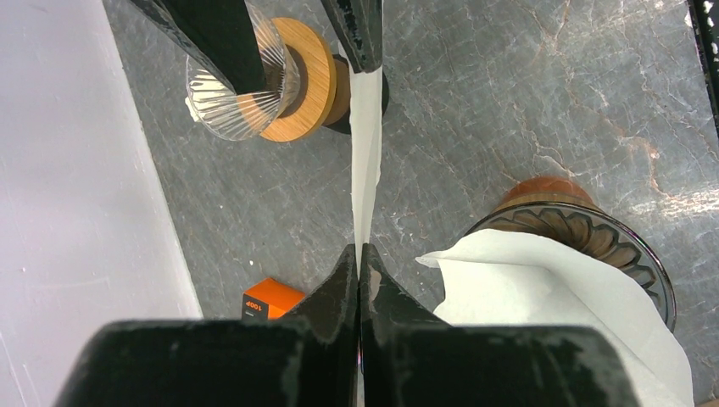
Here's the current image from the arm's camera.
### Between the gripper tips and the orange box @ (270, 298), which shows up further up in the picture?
The gripper tips.

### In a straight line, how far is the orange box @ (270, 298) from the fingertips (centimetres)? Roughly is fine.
38 cm.

